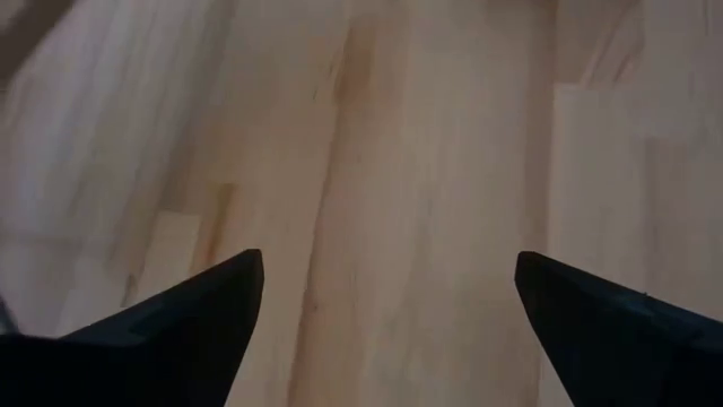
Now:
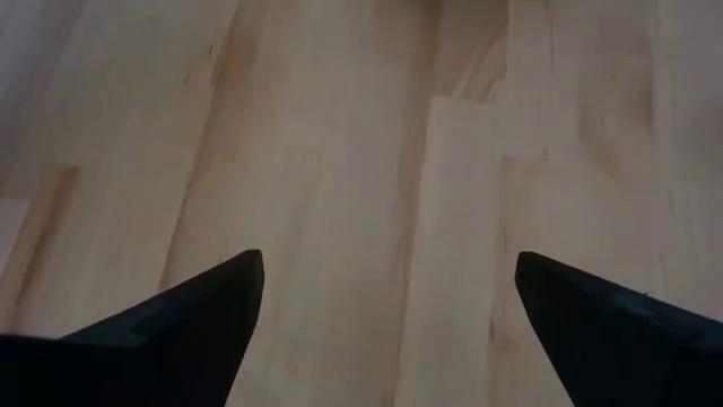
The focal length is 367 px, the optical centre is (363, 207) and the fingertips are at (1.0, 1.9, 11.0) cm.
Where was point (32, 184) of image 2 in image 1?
[201, 200]
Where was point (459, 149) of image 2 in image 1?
[590, 138]
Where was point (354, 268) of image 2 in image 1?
[481, 266]
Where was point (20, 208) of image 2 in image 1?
[194, 222]
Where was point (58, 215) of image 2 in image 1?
[221, 226]
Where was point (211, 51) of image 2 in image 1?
[332, 69]
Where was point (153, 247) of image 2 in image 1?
[297, 253]
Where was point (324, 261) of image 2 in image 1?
[451, 259]
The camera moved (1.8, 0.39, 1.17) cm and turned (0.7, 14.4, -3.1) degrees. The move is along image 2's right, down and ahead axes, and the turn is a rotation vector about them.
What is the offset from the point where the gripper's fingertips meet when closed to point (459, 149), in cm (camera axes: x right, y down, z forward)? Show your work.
Same point in image 1: (590, 138)
Lens distortion: small, but there's too little parallax to triangulate reliably
Estimated depth ≈ 22.3 cm
Right of the camera = (x − centre x) × depth / focal length = (459 − 363) × 22.3 / 367 = 5.8 cm
Down from the camera = (y − centre y) × depth / focal length = (149 − 207) × 22.3 / 367 = -3.5 cm
Offset = (right, down, depth) − fingertips = (5.8, -3.5, 22.3) − (1.0, 1.9, 11.0) = (4.8, -5.4, 11.3) cm
Between the fingers? no
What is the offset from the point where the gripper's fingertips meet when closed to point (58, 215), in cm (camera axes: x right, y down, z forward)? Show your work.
Same point in image 1: (221, 226)
Lens distortion: too large to triangulate
Estimated depth ≈ 21.4 cm
Right of the camera ≈ -18.1 cm
Down from the camera ≈ 0.5 cm
Offset = (right, down, depth) − fingertips = (-18.1, 0.5, 21.4) − (1.0, 1.9, 11.0) = (-19.1, -1.4, 10.4) cm
Between the fingers? no
